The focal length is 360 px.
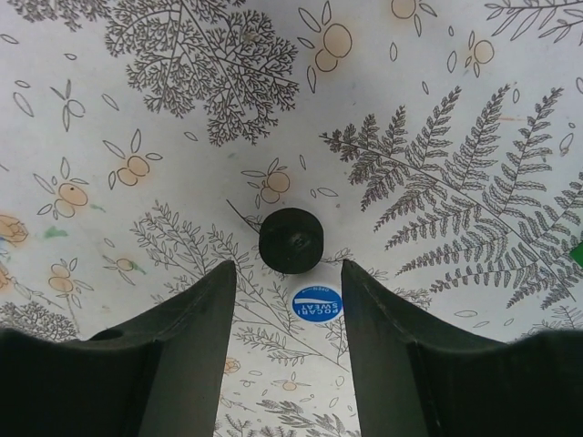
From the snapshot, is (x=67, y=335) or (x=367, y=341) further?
(x=67, y=335)

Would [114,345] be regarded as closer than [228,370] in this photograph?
Yes

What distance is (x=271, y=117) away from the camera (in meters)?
0.141

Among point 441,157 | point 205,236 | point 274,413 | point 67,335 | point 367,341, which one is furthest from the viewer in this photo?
point 274,413

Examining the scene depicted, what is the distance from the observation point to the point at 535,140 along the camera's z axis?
0.469ft

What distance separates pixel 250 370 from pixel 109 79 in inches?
7.16

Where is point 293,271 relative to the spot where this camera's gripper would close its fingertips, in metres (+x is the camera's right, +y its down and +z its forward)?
(0.002, 0.004, 0.016)

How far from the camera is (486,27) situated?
4.81 inches

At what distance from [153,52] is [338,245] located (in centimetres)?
11.2

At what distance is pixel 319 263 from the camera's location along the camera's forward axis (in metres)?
0.178

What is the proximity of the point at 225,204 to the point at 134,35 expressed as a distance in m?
0.074

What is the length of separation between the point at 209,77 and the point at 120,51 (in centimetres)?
3.3

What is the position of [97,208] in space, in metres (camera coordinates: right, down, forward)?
(-0.091, -0.006, 0.166)

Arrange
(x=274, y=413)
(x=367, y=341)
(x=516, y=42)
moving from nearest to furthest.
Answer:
(x=367, y=341) < (x=516, y=42) < (x=274, y=413)

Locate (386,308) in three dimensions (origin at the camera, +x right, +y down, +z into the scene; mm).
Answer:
(25, 22, 93)

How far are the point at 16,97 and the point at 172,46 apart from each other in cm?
6.8

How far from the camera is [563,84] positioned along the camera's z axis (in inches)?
5.17

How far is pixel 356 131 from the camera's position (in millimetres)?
143

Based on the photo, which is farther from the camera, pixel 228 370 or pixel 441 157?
pixel 228 370

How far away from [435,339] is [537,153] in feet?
0.384

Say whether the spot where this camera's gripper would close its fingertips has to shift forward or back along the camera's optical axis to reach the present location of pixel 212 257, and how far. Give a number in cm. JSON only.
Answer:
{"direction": "forward", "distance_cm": 3.0}

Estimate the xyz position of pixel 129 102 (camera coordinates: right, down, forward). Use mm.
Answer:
(-64, -47, 140)

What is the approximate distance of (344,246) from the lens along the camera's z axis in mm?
174

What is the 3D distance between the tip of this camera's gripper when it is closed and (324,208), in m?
0.033

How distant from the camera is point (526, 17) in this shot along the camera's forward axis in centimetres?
12.0

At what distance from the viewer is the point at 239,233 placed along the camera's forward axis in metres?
0.172

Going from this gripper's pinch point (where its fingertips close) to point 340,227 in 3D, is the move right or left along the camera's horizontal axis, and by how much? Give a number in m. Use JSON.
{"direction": "right", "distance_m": 0.024}
